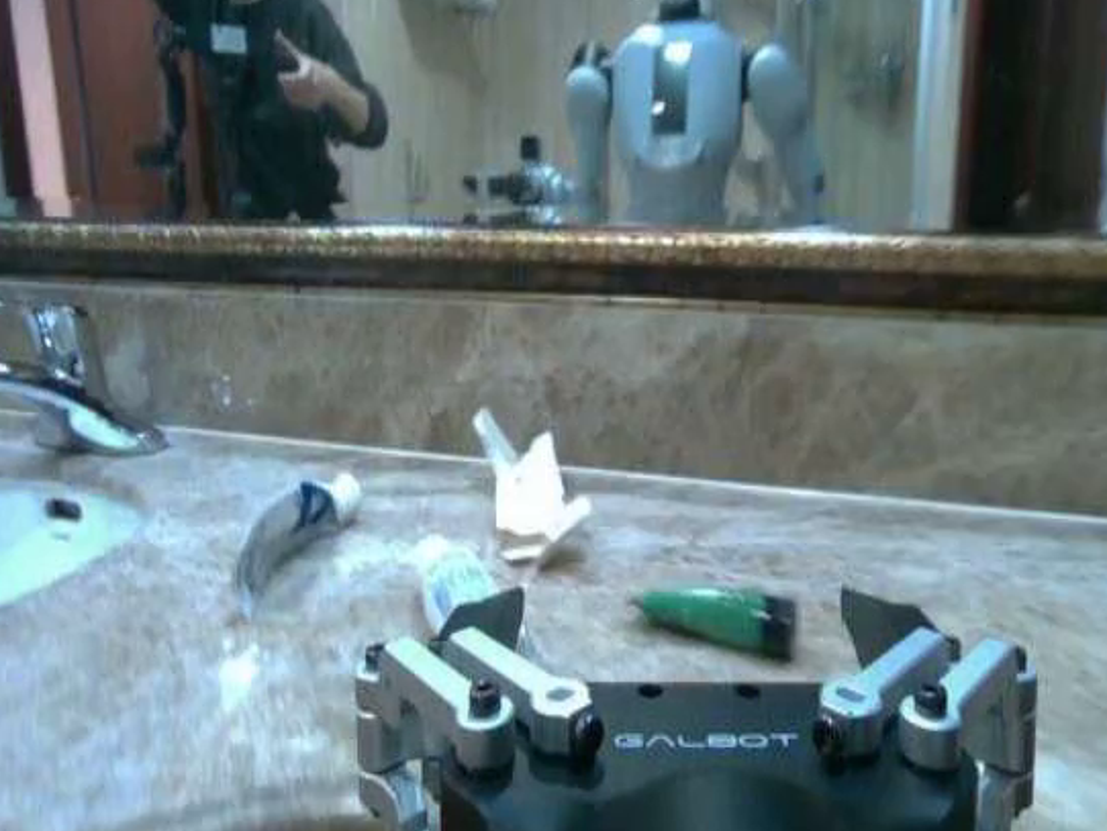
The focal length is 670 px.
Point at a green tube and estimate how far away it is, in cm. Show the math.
Position in the image: (715, 609)
Edge pixels: (641, 593), (796, 632)
Size in the image = sqrt((796 - 641)**2 + (632 - 593)**2) = 160 px
True size ~ 9.4 cm
Depth = focal length * true size / size in the image = 670 * 9.4 / 160 = 39.4 cm
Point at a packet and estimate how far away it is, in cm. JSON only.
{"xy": [527, 495], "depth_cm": 54.0}
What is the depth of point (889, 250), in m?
0.56
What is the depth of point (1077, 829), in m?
0.28
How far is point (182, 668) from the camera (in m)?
0.37
